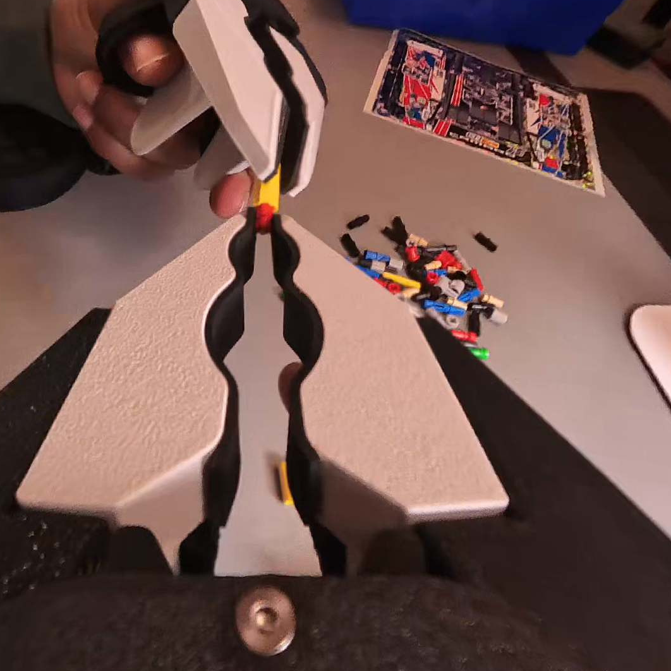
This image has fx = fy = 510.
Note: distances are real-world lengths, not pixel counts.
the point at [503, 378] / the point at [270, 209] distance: 0.206 m
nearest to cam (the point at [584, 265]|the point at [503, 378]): the point at [503, 378]
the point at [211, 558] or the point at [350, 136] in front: the point at [211, 558]
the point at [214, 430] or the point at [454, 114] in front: the point at [214, 430]
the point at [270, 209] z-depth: 0.135 m
